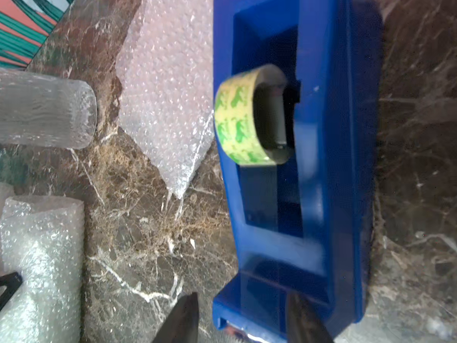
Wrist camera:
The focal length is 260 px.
How far ahead of the fingertips, in the direction they point, is the blue tape dispenser at [311, 126] (centimetres)? 2.3
In which direction and by how much should the end effector translate sideways to align with the blue tape dispenser at [311, 126] (centimetres)? right 2.5
